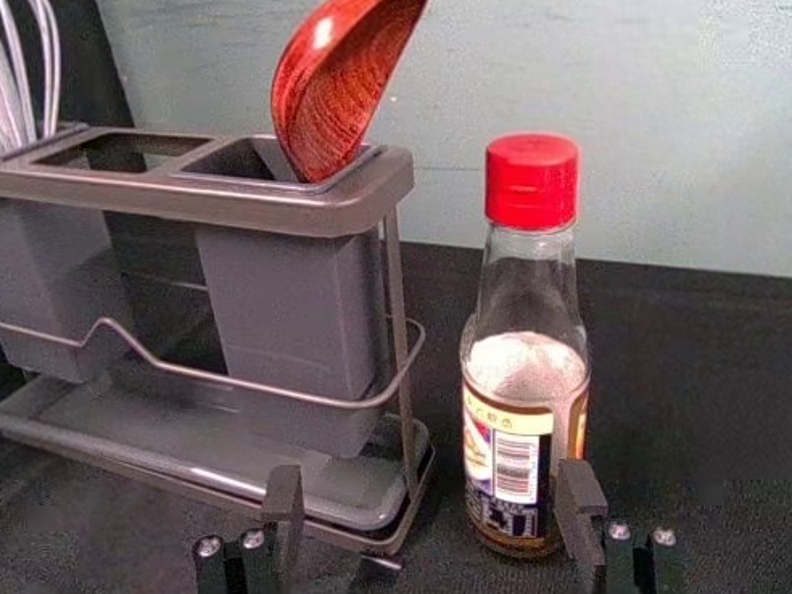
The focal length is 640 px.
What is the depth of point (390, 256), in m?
0.227
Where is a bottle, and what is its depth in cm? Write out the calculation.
Location: (525, 345)
Edge pixels: (461, 346), (586, 346)
Apparent size = 586 - 461 = 125 px
Physical size ≈ 4.3 cm
Distance = focal length · physical size / apparent size = 640 · 4.3 / 125 = 22.0 cm
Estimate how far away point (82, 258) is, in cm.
30.2
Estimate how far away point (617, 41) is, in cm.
67.0
